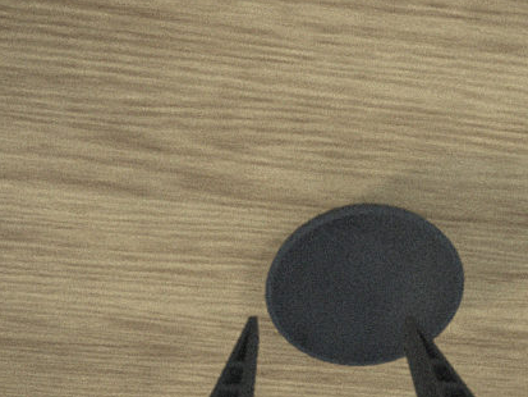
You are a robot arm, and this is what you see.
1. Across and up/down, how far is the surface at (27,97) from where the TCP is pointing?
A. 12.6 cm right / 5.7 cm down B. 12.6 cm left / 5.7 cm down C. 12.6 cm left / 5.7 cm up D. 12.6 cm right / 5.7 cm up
C
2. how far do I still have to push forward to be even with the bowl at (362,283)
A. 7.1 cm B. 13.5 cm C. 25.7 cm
A
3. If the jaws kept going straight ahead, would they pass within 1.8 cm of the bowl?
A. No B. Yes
A
